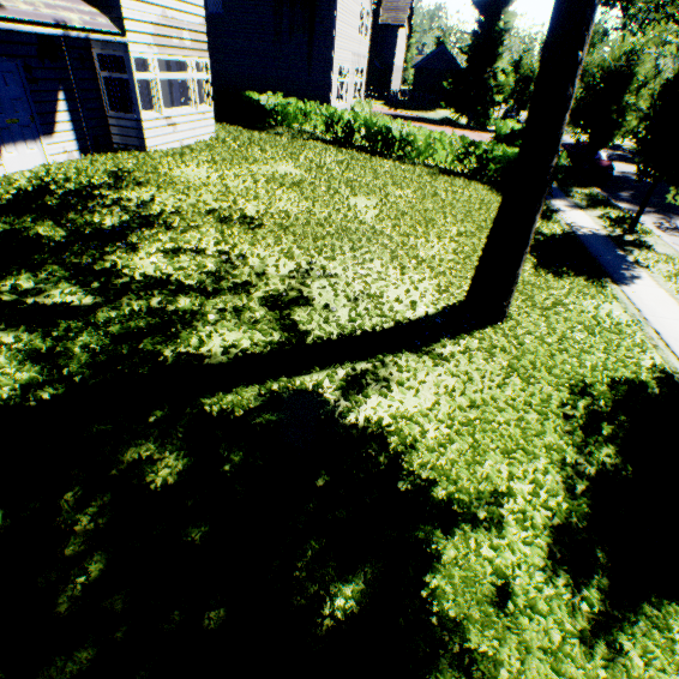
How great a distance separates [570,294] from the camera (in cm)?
896

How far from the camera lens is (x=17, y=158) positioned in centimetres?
891

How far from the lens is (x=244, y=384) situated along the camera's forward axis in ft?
15.2

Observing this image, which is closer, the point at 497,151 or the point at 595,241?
the point at 595,241

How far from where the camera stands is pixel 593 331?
25.2ft

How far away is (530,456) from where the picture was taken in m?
4.76

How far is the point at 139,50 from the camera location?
10.2m

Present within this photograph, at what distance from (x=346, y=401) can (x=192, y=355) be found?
2008 mm

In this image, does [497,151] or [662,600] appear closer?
[662,600]

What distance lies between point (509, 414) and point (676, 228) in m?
15.6

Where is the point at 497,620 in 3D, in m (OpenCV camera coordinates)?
(1.28, 2.27, 3.21)

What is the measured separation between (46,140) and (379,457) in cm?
1130

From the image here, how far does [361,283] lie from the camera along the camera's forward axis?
7448 mm

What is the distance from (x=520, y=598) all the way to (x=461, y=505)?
0.85 metres

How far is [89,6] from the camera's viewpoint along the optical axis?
29.5 ft

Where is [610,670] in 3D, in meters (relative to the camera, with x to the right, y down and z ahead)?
(2.18, 2.65, 3.20)

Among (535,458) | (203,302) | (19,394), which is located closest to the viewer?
(19,394)

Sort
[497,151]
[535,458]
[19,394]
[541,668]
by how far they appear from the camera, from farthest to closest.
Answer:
[497,151], [535,458], [19,394], [541,668]

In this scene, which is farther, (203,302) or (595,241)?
(595,241)

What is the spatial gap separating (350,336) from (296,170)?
9.37 m

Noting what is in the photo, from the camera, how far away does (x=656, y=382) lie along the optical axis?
6.64 metres

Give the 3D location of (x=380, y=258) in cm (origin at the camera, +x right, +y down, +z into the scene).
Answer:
(92, -182, 848)

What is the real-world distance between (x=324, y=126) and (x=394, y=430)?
1772cm
